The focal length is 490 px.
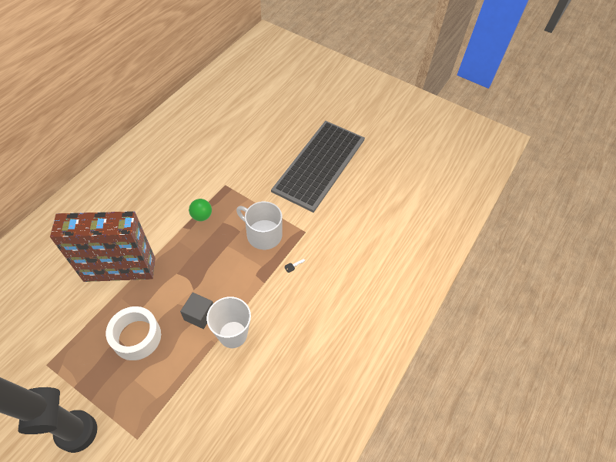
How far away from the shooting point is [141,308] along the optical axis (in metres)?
1.060

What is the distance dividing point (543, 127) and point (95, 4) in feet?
6.967

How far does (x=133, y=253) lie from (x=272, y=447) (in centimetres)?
49.2

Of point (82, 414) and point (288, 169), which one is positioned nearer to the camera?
point (82, 414)

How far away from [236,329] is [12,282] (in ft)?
1.750

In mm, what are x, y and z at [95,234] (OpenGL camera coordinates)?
(-426, -7, -983)

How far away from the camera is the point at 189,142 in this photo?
1391 millimetres

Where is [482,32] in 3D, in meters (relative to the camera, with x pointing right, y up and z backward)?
(0.848, 0.964, -2.389)

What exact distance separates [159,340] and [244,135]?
2.075 feet

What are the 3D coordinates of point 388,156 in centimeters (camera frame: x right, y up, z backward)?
(22.8, 21.1, -139.2)

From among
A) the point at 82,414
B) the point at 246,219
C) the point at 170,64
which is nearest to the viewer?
the point at 82,414

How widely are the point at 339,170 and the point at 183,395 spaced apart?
69.0cm

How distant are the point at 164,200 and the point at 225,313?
1.269ft

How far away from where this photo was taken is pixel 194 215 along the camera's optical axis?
120.7 cm

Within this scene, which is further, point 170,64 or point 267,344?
point 170,64

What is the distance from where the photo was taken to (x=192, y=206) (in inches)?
47.52

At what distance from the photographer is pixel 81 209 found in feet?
4.108

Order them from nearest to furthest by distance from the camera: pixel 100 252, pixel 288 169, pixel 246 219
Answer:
1. pixel 100 252
2. pixel 246 219
3. pixel 288 169

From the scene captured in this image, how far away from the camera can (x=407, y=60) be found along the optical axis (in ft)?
8.825

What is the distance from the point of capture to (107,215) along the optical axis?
1.009 m

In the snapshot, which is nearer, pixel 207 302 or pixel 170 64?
pixel 207 302

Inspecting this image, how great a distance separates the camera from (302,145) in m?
1.402

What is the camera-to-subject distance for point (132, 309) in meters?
1.058
